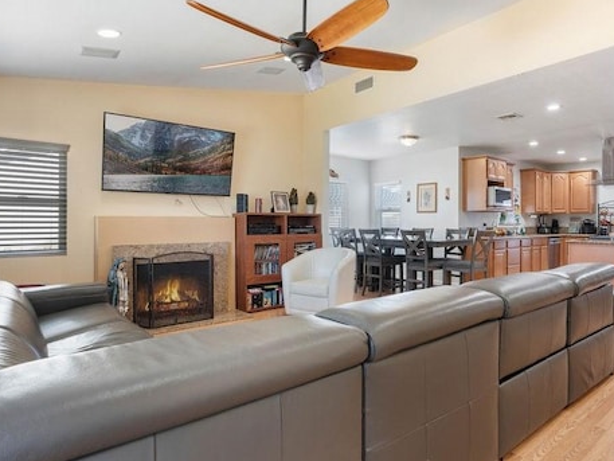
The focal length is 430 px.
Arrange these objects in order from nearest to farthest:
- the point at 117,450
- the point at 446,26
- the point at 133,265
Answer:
the point at 117,450 → the point at 446,26 → the point at 133,265

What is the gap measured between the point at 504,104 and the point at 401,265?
2.81m

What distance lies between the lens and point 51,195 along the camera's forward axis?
15.1 ft

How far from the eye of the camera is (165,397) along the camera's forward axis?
941mm

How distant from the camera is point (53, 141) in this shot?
4562mm

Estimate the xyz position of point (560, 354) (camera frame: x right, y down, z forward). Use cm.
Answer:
(140, 68, 228)

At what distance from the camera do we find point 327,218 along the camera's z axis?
604 cm

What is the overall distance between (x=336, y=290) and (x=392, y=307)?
2937 mm

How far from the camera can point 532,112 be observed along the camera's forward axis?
467 centimetres

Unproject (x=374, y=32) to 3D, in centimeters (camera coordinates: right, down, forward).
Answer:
(59, -172, 370)

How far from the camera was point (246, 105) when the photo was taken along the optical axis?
5629 mm

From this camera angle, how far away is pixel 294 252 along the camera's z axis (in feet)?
18.4

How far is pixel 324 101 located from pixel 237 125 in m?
1.16

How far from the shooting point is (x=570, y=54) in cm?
299

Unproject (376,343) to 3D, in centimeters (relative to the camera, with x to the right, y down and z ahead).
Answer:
(22, 34, 131)

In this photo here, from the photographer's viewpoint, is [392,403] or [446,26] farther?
[446,26]

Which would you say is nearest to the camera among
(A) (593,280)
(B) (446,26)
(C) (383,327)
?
(C) (383,327)

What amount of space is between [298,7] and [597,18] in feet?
6.96

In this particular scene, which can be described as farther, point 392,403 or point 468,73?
point 468,73

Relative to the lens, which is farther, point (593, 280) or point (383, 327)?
point (593, 280)

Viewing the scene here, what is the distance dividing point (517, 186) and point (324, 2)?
6.86 m

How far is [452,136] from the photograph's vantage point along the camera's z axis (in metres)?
6.25

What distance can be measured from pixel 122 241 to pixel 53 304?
1490mm
